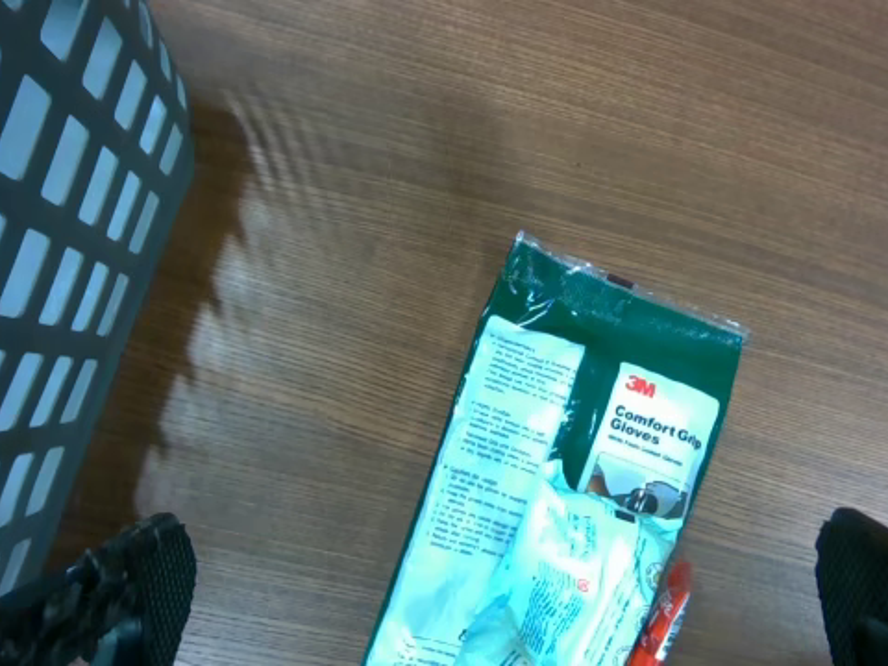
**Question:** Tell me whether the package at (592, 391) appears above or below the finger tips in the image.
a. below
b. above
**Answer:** b

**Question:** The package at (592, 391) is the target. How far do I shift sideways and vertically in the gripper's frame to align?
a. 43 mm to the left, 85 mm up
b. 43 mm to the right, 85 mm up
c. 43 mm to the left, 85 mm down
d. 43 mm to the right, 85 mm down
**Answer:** d

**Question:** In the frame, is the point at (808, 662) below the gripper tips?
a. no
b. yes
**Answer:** b

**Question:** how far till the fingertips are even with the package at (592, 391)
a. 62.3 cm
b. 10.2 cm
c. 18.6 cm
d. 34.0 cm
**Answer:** c

